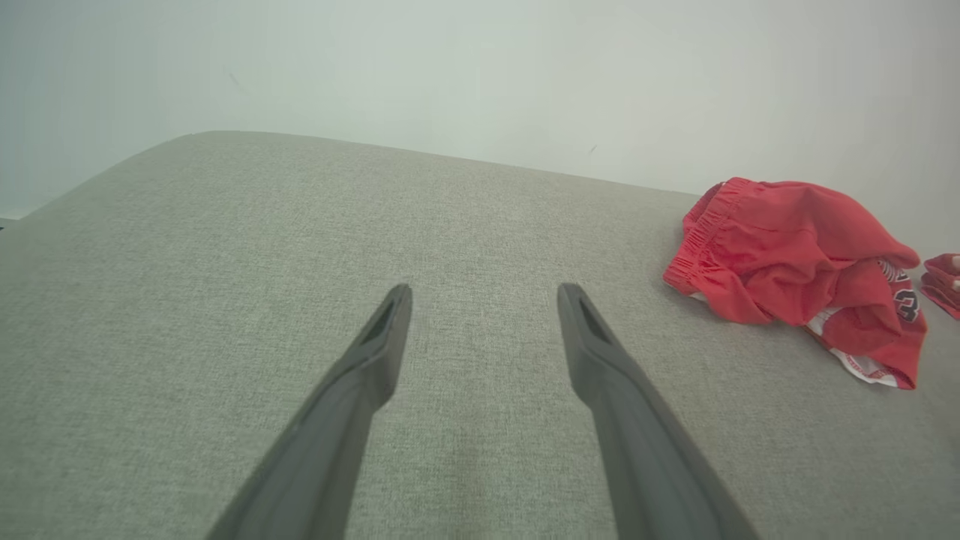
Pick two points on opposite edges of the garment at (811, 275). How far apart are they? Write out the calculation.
True size ≈ 9.2 cm
Endpoints: (790, 324), (847, 196)
Size in the image = √((847 − 790)² + (324 − 196)²) = 140 px
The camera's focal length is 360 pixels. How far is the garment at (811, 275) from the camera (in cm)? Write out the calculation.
Depth = focal length × true size / size in the image = 360 × 9.2 / 140 = 23.7 cm
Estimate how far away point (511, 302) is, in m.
0.241
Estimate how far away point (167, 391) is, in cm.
16.7
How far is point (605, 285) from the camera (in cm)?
27.2
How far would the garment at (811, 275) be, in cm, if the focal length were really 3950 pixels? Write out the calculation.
Depth = focal length × true size / size in the image = 3950 × 9.2 / 140 = 259.6 cm
